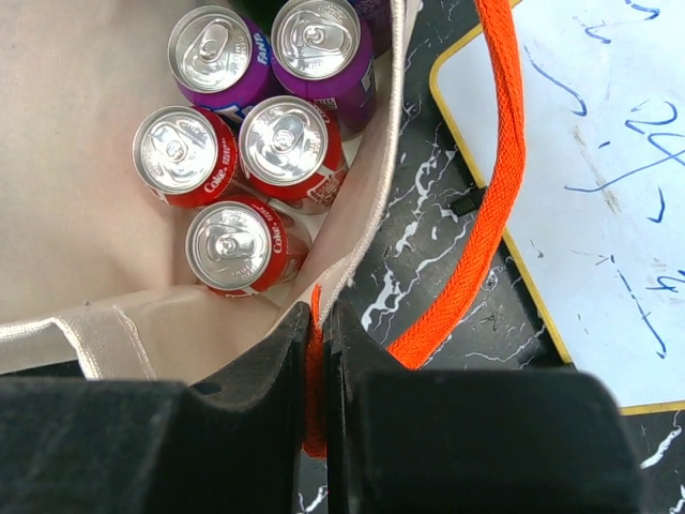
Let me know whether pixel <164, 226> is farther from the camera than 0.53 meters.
No.
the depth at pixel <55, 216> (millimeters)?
238
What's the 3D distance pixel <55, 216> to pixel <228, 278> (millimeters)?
103
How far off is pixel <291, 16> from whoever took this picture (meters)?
0.252
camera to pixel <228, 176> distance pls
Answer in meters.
0.260
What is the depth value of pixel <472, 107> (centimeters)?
31.5
